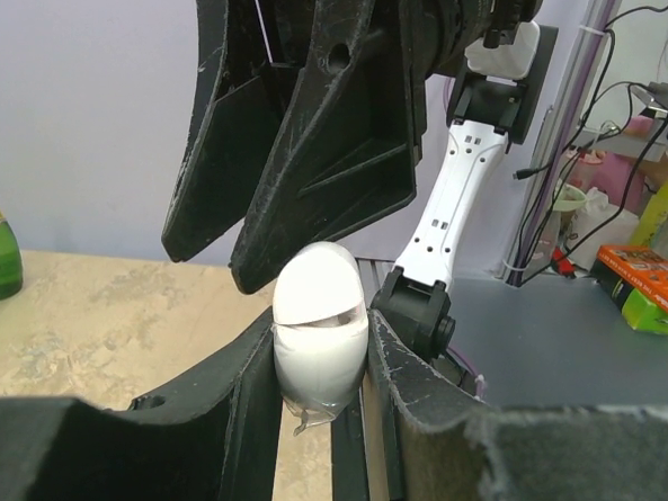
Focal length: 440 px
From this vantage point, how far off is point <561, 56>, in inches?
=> 24.7 inches.
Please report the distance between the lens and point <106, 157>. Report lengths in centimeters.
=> 69.5 centimeters.
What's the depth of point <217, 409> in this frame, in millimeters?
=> 69 millimeters.
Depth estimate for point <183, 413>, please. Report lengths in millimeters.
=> 65 millimeters.
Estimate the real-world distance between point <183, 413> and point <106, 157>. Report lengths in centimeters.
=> 73.3 centimeters.
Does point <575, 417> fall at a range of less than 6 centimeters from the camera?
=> Yep.
